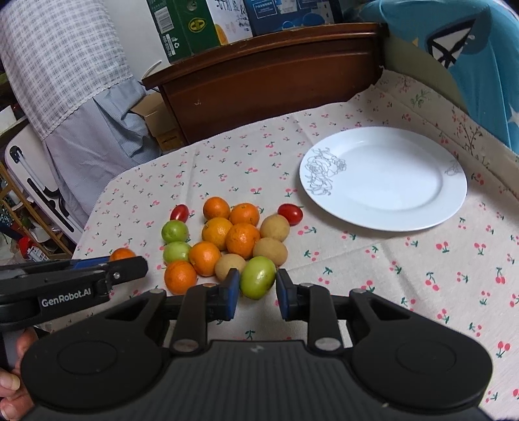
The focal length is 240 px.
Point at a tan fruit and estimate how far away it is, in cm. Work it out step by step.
Position in the image: (267, 247)
Endpoints: (255, 243), (287, 257)
Size in pixels = sqrt((287 - 255)**2 + (257 - 243)**2) = 35 px
Actual size ~ 2.9 cm
Depth = focal length * actual size / size in pixels = 240 * 2.9 / 35 = 19.9 cm
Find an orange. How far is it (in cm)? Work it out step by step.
Position in the image: (204, 255)
Endpoints: (197, 272), (209, 242)
Size in pixels = sqrt((209 - 197)**2 + (272 - 242)**2) = 32 px
Actual size ~ 3.0 cm
Depth = focal length * actual size / size in pixels = 240 * 3.0 / 32 = 22.5 cm
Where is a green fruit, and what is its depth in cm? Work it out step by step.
Position in the image: (258, 275)
Endpoints: (248, 297), (267, 258)
Size in pixels = sqrt((267 - 248)**2 + (297 - 258)**2) = 43 px
Actual size ~ 2.7 cm
Depth = focal length * actual size / size in pixels = 240 * 2.7 / 43 = 15.1 cm
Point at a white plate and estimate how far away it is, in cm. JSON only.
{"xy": [386, 178], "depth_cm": 24.4}
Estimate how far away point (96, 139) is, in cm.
54.2
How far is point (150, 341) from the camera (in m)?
0.06
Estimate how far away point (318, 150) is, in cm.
30.3
